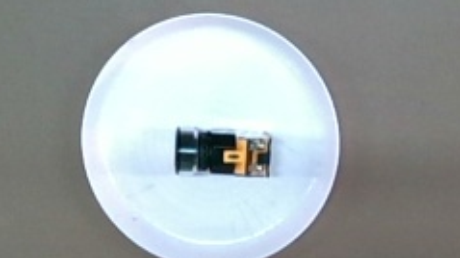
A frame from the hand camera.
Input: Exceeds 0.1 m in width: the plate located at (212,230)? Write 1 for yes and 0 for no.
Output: 1
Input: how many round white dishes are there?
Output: just one
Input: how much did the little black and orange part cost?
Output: i can't tell its price from a photo.
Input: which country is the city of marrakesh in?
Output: marrakesh is in morocco.
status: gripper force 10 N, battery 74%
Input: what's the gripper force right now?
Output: 10 N
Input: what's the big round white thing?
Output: a plate or shallow dish
